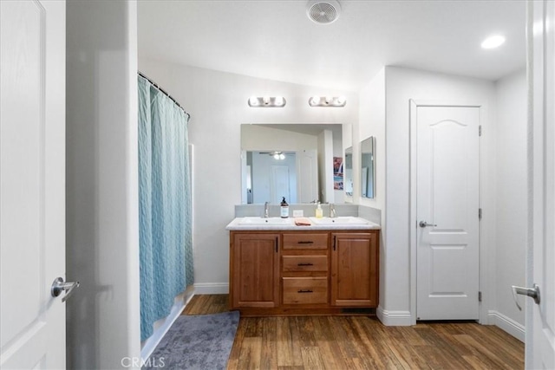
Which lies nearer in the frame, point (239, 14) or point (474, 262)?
point (239, 14)

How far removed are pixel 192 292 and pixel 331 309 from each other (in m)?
1.57

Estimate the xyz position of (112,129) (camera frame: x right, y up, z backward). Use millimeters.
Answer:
(-719, 242, -1029)

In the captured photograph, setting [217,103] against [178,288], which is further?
[217,103]

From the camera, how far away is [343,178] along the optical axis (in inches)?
112

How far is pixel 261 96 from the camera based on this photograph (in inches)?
111

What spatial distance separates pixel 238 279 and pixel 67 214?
155cm

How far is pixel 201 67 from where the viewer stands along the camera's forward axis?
9.02 feet

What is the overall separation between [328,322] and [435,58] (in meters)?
2.52

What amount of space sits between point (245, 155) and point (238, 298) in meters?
1.54

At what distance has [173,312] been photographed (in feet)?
7.28

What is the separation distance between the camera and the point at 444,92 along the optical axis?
2.21 m

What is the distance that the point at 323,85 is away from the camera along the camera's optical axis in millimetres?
2768

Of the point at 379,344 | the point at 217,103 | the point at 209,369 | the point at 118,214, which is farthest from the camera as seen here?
the point at 217,103

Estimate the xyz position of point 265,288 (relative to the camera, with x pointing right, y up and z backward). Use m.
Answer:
(-0.11, -0.99, -2.25)

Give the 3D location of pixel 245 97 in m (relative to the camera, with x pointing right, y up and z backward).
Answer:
(-0.38, 1.04, -2.81)

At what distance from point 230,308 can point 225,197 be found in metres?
1.17

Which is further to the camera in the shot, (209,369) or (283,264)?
(283,264)

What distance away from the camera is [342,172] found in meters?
2.84

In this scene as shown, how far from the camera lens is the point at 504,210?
2.10 m

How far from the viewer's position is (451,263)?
220 cm

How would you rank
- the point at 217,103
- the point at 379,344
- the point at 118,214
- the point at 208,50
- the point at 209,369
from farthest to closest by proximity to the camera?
the point at 217,103, the point at 208,50, the point at 379,344, the point at 209,369, the point at 118,214

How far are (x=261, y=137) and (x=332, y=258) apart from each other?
1574 millimetres
